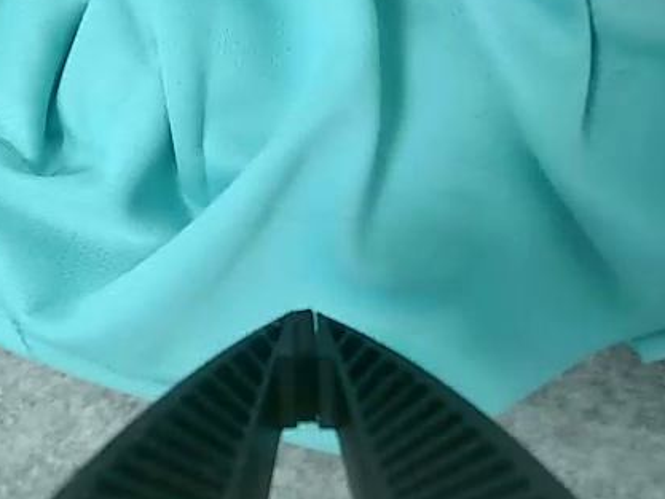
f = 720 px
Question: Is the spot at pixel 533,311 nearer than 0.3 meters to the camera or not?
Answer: Yes

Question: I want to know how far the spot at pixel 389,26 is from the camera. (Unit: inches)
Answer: Roughly 5.1 inches

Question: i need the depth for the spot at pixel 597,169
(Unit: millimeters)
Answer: Roughly 128 millimeters

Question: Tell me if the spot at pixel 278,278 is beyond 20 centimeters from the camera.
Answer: No

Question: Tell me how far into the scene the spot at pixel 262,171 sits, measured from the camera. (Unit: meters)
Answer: Roughly 0.131 meters

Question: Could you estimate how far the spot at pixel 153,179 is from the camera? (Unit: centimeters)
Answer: Roughly 14.6 centimeters

